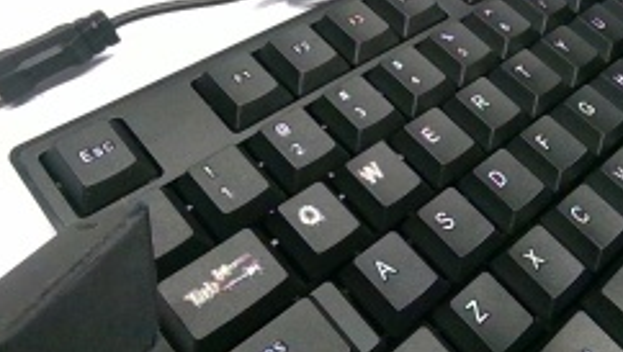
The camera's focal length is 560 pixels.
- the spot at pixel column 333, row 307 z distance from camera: 0.111m
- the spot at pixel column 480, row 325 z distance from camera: 0.110m
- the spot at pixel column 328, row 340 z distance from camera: 0.106m
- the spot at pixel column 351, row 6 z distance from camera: 0.158m
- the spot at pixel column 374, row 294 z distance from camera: 0.112m
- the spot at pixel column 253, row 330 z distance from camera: 0.110m
